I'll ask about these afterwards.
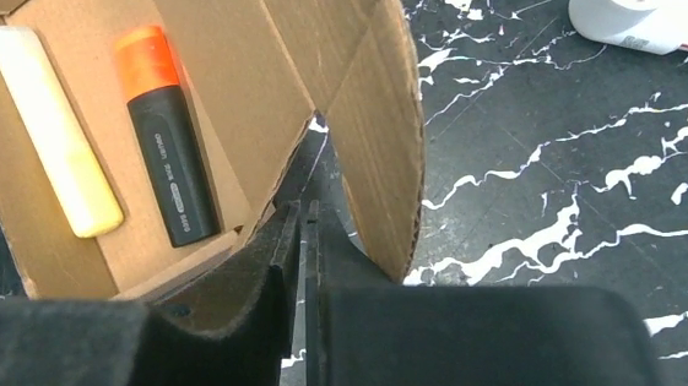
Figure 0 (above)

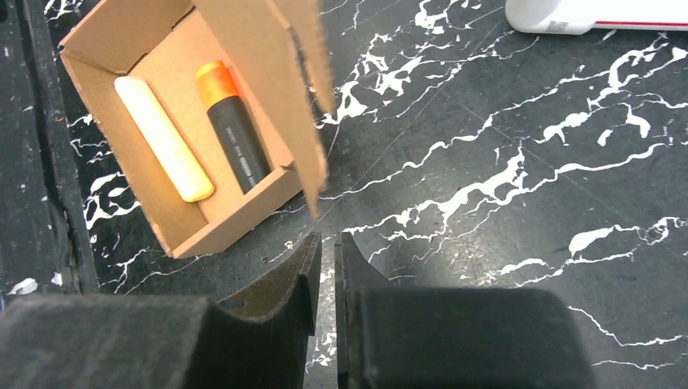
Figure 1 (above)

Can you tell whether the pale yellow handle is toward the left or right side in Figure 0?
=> left
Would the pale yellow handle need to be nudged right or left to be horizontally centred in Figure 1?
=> right
